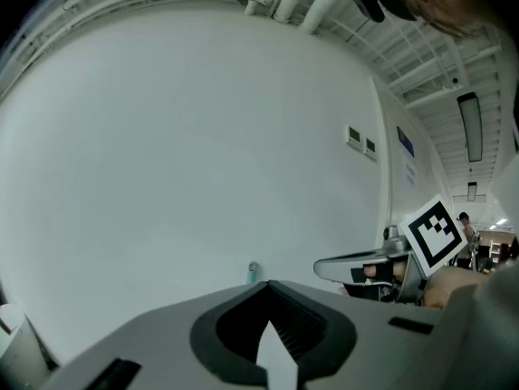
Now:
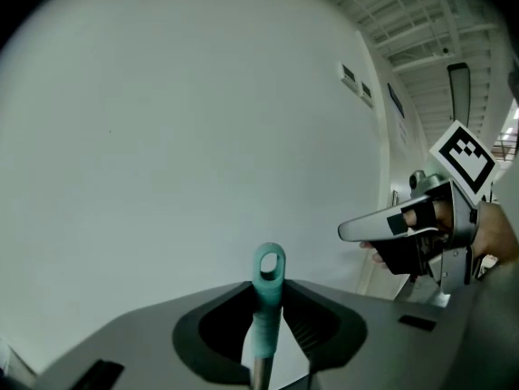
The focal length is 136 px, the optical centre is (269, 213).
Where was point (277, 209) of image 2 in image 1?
[284, 249]
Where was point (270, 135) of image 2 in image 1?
[283, 203]
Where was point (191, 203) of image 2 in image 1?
[234, 243]
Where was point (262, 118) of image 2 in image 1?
[279, 191]
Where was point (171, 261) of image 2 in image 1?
[217, 274]
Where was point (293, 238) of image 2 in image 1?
[294, 268]
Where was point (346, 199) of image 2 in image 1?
[339, 243]
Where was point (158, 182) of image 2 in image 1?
[216, 230]
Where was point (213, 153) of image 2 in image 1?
[248, 215]
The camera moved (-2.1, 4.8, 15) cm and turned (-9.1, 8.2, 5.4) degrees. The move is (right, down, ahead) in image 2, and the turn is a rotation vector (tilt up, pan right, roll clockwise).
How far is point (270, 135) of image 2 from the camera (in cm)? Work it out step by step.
In image 1: (283, 203)
Lens distortion: too large to triangulate
Depth by eye: about 22.3 cm
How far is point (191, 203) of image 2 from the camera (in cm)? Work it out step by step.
In image 1: (234, 243)
Lens distortion: too large to triangulate
Depth by eye: about 18.2 cm
